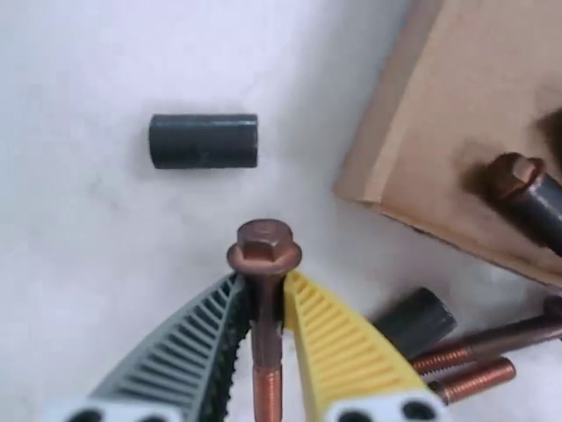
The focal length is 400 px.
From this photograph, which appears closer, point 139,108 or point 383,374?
point 383,374

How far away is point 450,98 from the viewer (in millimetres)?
148

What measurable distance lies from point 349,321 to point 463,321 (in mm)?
77

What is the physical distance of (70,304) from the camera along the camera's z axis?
148 mm

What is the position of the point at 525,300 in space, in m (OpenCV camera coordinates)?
(0.096, 0.034, 0.156)

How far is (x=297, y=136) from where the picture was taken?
0.15m

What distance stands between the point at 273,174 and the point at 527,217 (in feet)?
0.29

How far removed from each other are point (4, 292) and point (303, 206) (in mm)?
115

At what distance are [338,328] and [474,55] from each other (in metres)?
0.11

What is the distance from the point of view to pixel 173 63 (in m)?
0.14

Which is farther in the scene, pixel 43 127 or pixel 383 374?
pixel 43 127

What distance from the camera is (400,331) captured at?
142 mm

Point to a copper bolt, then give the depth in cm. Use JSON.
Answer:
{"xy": [264, 251], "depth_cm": 11.3}

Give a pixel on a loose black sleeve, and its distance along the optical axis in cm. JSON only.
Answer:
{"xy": [204, 141], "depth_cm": 13.0}

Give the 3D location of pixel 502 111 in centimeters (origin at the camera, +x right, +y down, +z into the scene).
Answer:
(8.3, -3.8, 14.9)

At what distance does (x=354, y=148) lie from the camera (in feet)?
0.47

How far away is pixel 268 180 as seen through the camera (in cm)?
14.8

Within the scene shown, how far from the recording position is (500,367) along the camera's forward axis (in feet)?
0.48
